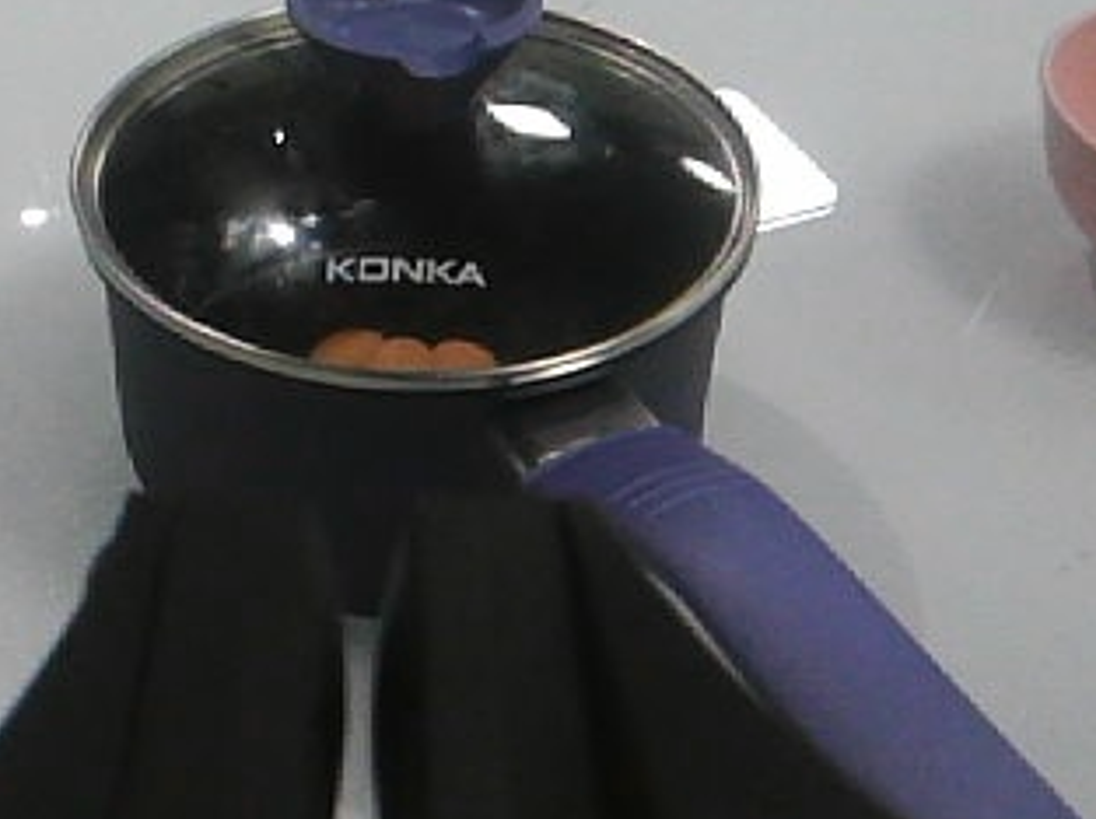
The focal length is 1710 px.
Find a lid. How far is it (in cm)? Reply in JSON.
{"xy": [334, 194], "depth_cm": 42.7}
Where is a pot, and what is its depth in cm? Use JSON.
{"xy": [418, 229], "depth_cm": 40.9}
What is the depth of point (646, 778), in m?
0.081
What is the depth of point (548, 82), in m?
0.462
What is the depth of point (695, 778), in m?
0.081
